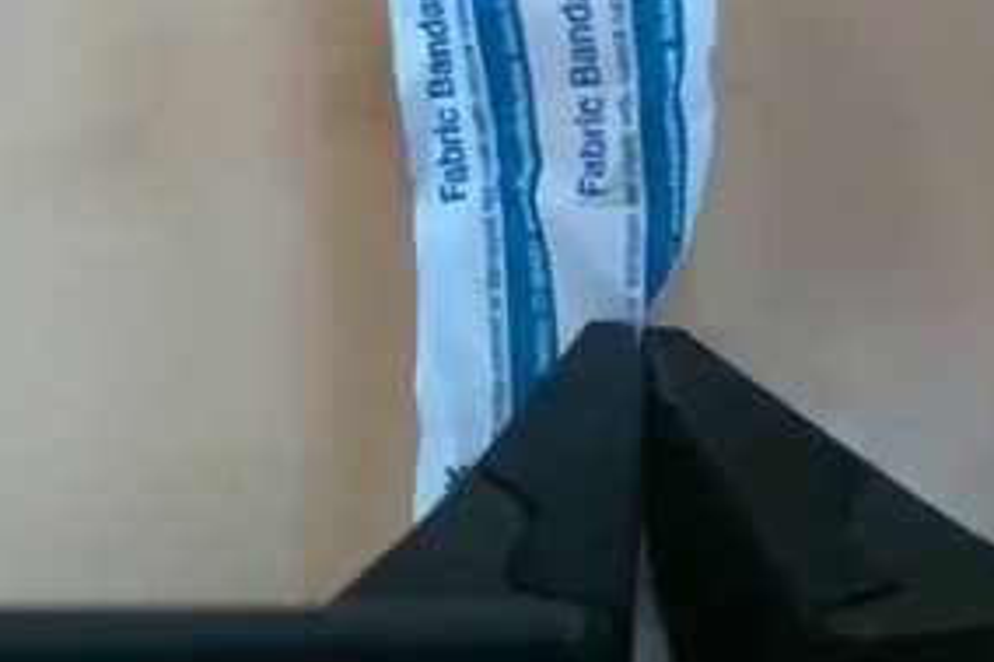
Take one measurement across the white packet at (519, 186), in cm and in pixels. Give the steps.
True size ≈ 2.9 cm
Edges: (416, 193), (706, 176)
Size in pixels = √((706 - 416)² + (193 - 176)²) = 290 px
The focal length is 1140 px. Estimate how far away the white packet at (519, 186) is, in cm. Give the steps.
Depth = focal length · true size / size in pixels = 1140 · 2.9 / 290 = 11.4 cm
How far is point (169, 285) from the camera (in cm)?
11.7
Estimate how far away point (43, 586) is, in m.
0.11
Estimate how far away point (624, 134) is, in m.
0.11
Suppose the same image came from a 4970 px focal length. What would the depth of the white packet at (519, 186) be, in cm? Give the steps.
Depth = focal length · true size / size in pixels = 4970 · 2.9 / 290 = 49.7 cm
